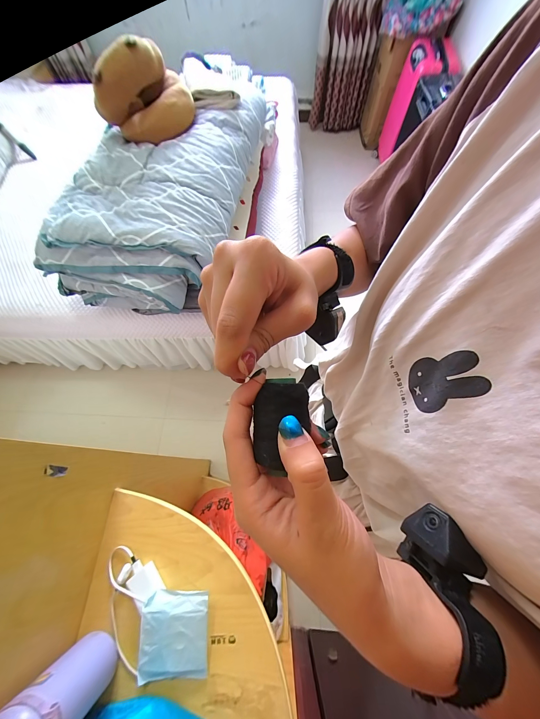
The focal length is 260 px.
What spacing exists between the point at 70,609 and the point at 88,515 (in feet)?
0.43

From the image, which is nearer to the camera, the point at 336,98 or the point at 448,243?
the point at 448,243

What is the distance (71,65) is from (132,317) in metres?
1.84

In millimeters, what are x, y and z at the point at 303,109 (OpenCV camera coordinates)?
(240, -1765, 1817)

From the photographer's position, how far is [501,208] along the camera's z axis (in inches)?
5.87

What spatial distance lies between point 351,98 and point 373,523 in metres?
2.53

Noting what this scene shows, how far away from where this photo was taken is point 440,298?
7.06 inches

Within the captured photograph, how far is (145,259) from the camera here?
2.428 feet

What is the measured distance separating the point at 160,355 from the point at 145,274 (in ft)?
1.84

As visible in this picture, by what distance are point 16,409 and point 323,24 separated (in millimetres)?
2532

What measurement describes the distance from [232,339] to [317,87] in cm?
246.5

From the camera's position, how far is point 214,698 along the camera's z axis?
40.5cm

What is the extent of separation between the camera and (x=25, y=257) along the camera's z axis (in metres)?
1.09

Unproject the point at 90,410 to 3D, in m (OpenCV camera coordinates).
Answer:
(-0.895, 0.254, 1.280)

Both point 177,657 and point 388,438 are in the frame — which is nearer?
point 388,438

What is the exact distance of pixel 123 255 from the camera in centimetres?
73.8

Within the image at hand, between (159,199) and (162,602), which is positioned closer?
(162,602)

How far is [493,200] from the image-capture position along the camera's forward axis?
152mm

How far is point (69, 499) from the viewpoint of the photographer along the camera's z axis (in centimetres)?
41.6

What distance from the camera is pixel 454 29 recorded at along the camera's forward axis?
4.112 feet

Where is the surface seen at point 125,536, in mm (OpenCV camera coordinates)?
(-275, 337, 491)

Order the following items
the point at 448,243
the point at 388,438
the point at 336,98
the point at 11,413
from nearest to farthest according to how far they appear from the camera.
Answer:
the point at 448,243 → the point at 388,438 → the point at 11,413 → the point at 336,98

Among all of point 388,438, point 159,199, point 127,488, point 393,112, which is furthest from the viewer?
point 393,112
